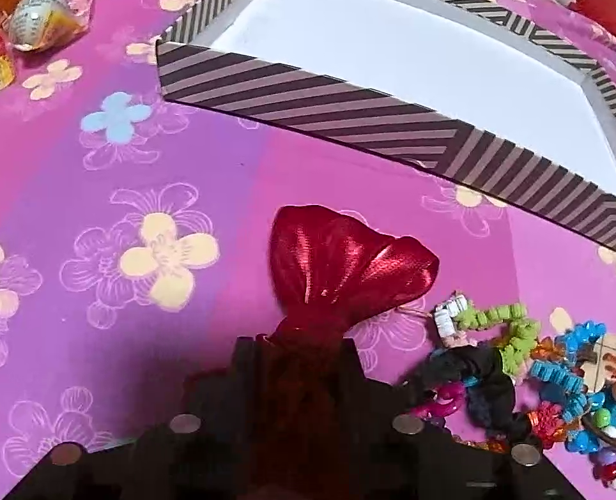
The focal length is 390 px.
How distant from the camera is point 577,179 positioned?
6.26 inches

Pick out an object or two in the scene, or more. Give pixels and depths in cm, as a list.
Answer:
- red scrunchie (349, 265): 12.7 cm

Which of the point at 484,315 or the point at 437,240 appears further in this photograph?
the point at 437,240

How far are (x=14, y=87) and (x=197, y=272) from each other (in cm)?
18.6

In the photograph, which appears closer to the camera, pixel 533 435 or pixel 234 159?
pixel 533 435

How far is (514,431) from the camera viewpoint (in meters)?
0.112

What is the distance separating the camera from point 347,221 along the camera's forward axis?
13.6 cm

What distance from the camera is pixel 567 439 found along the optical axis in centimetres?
12.6

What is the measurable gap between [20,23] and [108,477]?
0.868 feet

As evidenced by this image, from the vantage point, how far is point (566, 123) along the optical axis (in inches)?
10.05

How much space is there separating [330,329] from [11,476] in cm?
12.3

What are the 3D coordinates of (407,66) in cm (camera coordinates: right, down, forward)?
(6.8, -12.4, 24.0)

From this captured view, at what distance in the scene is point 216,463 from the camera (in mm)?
67

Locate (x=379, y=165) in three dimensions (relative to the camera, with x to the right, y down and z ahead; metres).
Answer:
(0.035, -0.041, 0.187)

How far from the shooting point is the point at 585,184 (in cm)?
15.9

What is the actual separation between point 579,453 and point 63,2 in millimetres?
387

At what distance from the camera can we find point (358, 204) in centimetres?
17.1

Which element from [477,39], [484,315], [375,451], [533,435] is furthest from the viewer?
[477,39]
